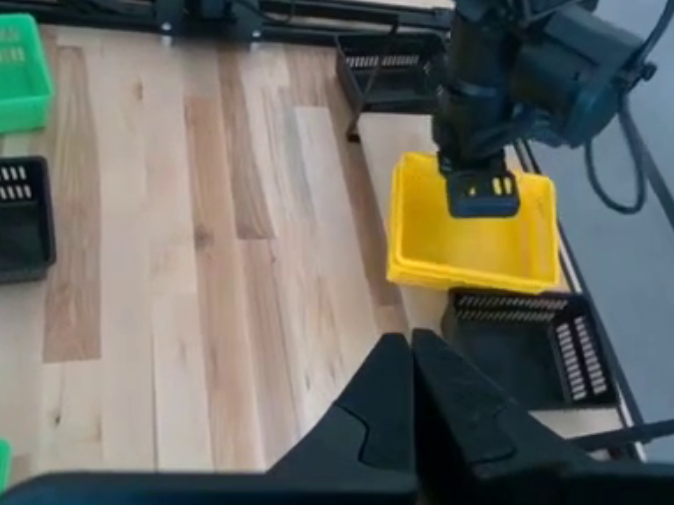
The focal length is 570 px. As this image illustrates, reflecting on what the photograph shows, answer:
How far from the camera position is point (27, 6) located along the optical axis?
650 mm

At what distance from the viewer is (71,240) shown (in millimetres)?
543

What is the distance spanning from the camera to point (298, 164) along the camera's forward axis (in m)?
0.658

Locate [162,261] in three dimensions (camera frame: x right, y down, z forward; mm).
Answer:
(-170, 9, 558)

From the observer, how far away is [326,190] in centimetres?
65.1

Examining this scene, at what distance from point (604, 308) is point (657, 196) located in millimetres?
647

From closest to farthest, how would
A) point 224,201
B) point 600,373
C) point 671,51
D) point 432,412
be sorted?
point 432,412
point 600,373
point 224,201
point 671,51

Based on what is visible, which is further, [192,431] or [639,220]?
[639,220]

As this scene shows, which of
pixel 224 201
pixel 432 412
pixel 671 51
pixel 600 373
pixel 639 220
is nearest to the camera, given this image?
pixel 432 412

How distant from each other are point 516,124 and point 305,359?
0.287m

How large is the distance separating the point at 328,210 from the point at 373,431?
0.578m

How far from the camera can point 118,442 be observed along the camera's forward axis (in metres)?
0.470

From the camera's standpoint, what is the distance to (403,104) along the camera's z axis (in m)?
0.690

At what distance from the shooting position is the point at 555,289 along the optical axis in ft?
1.917

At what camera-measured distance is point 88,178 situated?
0.579 metres

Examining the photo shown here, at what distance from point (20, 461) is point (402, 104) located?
534 mm

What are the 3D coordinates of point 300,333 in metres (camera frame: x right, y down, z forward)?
(-0.036, 0.080, 0.560)

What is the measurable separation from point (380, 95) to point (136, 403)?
1.579ft

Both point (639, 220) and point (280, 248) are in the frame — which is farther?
point (639, 220)

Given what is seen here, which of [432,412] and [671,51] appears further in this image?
[671,51]

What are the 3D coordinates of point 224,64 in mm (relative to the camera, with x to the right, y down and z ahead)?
(-138, -232, 702)

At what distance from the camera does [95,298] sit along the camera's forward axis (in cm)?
52.3

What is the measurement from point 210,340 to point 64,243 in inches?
6.57
